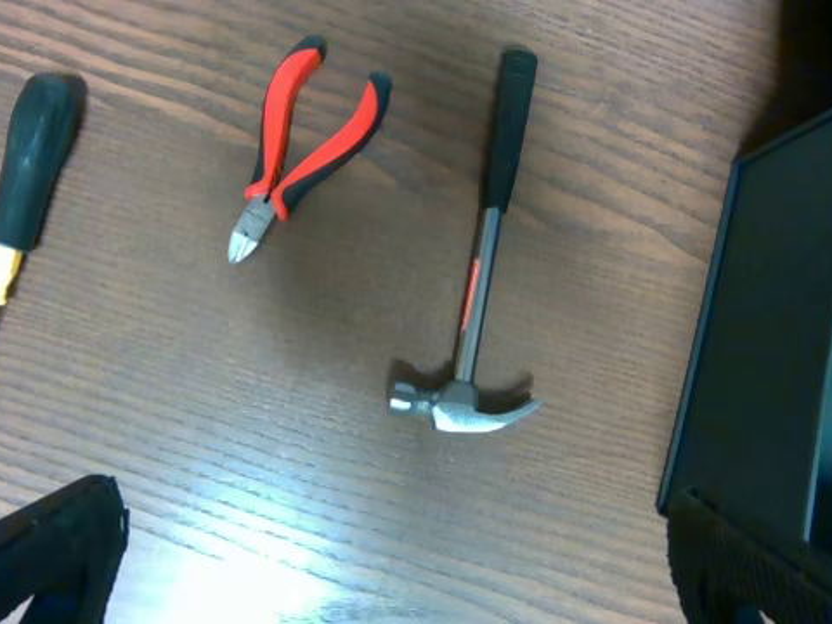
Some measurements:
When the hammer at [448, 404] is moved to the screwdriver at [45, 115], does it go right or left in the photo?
Left
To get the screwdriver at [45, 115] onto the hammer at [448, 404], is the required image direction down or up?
Down
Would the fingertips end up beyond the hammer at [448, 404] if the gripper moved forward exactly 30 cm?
Yes
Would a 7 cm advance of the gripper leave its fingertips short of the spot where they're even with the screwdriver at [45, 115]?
Yes
